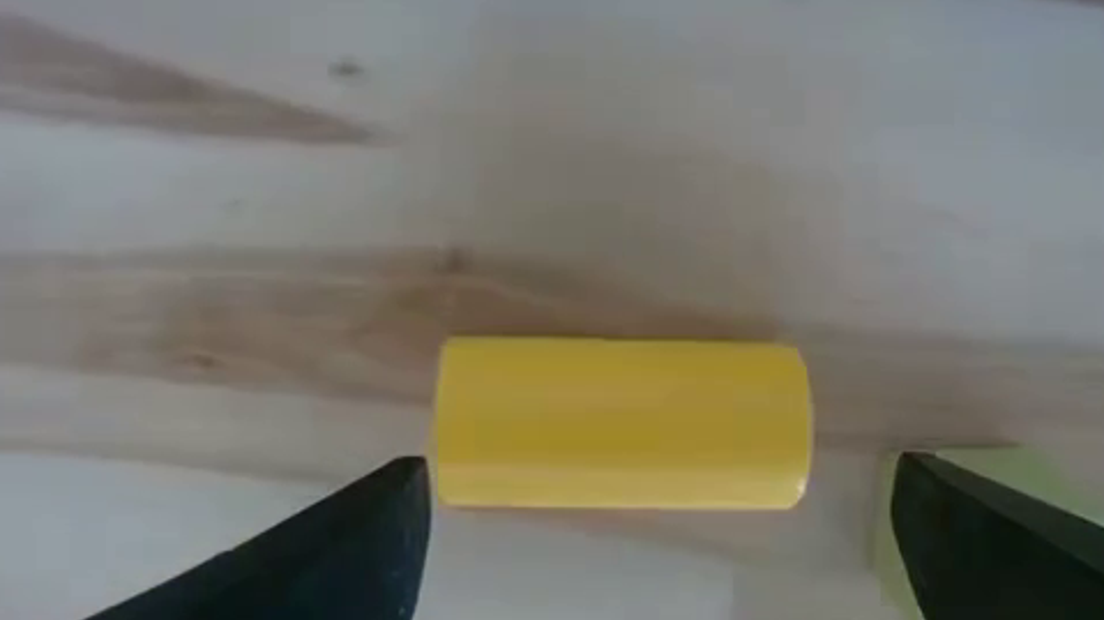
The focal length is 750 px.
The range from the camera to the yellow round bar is 12 cm.
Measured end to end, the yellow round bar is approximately 6 cm.
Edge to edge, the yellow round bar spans 3 cm.
